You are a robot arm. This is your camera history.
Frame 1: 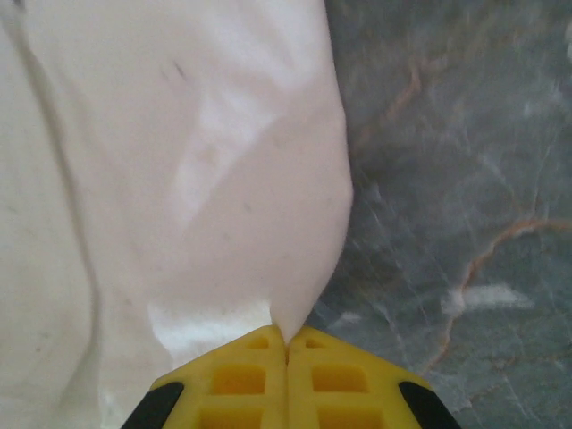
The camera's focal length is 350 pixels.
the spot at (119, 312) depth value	15.6 cm
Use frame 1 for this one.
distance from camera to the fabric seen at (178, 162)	14.2 cm
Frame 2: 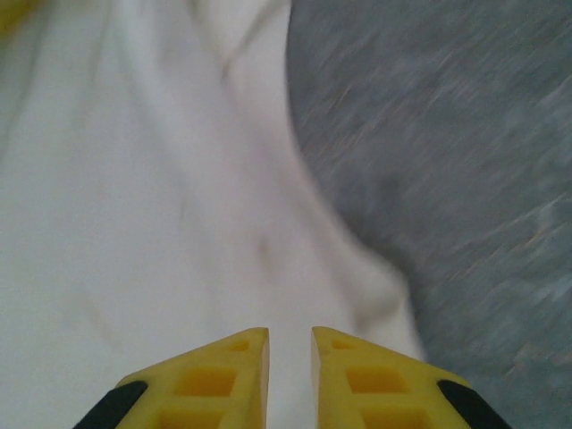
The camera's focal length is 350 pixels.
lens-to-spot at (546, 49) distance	13.7 cm
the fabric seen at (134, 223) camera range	17.7 cm
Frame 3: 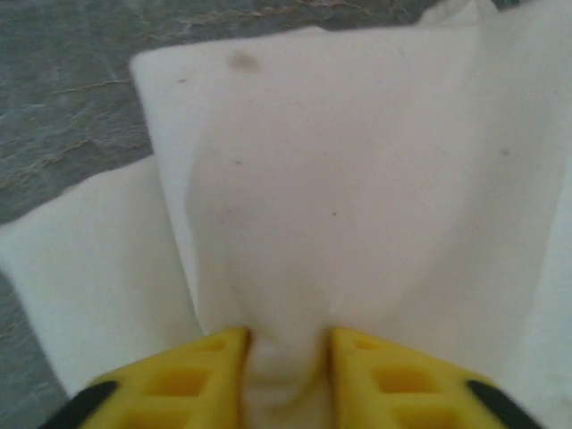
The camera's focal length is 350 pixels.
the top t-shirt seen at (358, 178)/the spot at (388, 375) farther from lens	The top t-shirt seen at (358, 178)
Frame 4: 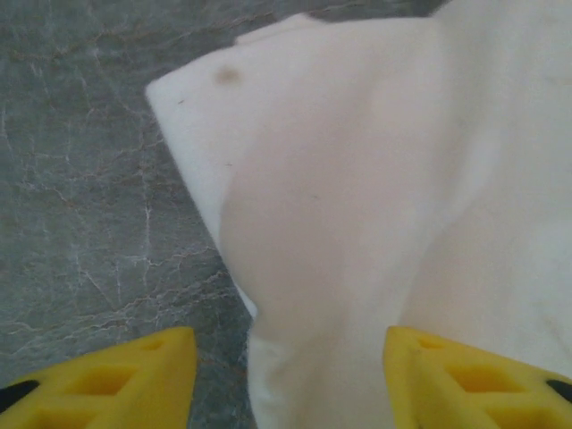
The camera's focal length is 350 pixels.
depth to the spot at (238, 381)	14.6 cm
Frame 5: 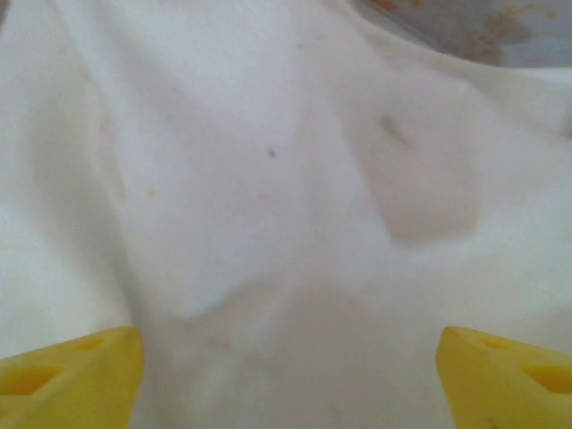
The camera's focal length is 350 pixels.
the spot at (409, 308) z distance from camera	12.0 cm
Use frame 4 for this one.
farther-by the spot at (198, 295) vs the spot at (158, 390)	7.9 cm
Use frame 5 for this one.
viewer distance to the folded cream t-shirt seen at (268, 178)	12.6 cm
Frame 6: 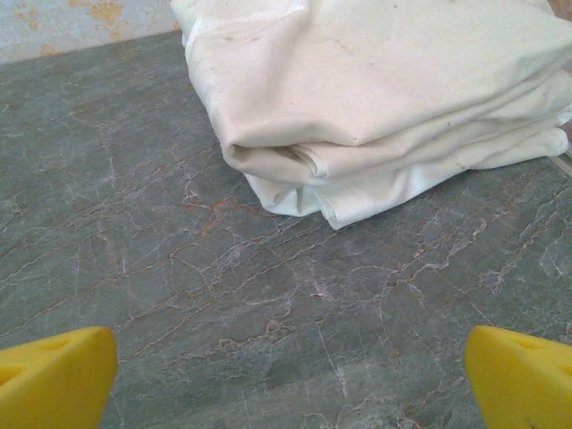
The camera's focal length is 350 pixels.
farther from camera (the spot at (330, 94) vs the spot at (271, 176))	The spot at (330, 94)
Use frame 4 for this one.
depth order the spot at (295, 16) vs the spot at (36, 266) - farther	The spot at (295, 16)
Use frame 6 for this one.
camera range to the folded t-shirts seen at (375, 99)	18.7 cm
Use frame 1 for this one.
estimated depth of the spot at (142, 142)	14.6 cm
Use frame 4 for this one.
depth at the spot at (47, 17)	15.6 cm
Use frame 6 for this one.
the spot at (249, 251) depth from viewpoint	18.8 cm
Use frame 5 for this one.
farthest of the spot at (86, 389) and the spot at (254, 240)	The spot at (254, 240)
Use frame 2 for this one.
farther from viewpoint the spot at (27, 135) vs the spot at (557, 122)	The spot at (27, 135)
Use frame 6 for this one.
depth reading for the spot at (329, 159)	16.4 cm
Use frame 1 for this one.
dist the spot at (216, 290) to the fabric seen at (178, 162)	5.5 cm
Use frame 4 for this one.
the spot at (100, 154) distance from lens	15.0 cm
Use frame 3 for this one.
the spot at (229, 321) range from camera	10.4 cm
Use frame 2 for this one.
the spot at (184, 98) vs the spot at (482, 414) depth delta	11.5 cm
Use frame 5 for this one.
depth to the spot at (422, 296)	12.1 cm
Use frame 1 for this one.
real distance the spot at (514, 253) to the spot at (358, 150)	6.6 cm
